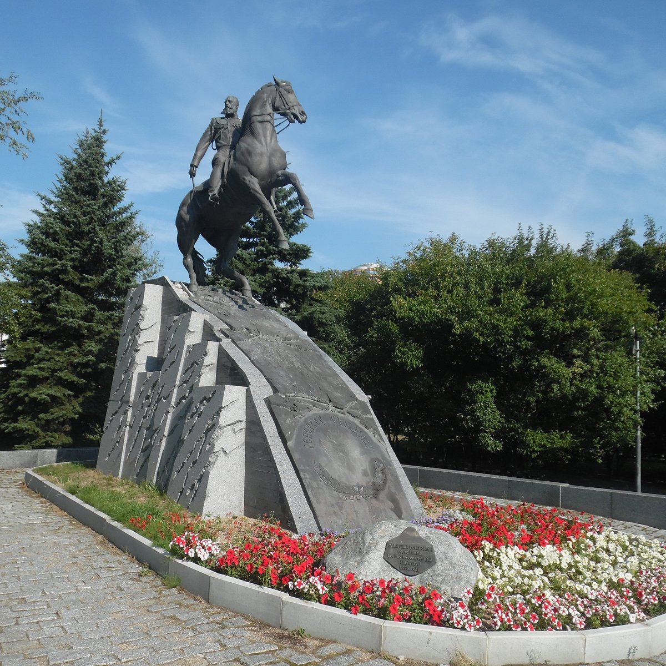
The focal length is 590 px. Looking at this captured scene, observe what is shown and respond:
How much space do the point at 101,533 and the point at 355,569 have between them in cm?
437

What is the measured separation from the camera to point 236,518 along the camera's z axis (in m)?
7.61

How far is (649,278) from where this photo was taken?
2173 cm

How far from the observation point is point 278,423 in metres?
8.05

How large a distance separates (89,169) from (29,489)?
13.3 metres

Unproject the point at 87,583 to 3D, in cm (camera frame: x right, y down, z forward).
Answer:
(-242, 248, 584)

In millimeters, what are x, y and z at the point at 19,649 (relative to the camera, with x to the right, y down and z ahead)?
(-2268, 2288, 4273)

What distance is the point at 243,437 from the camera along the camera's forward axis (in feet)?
26.7

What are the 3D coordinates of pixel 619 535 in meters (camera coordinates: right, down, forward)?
(3.26, 2.31, 6.74)

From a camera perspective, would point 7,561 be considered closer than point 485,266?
Yes

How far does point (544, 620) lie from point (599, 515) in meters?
5.61

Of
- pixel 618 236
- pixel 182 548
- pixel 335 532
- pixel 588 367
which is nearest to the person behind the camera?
pixel 182 548

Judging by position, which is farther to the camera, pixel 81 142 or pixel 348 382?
pixel 81 142

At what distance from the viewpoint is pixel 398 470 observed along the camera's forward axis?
28.8ft

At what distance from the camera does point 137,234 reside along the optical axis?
70.3 ft

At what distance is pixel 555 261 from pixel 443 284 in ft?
9.78

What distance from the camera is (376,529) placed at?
5.34m

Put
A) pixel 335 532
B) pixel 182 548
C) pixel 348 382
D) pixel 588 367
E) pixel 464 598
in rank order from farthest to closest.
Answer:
pixel 588 367, pixel 348 382, pixel 335 532, pixel 182 548, pixel 464 598

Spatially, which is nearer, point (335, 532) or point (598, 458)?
point (335, 532)

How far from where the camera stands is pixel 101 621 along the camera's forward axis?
4.82m

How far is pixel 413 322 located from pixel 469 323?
1839mm

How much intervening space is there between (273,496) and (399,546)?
2731 mm

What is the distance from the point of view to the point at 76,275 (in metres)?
19.9
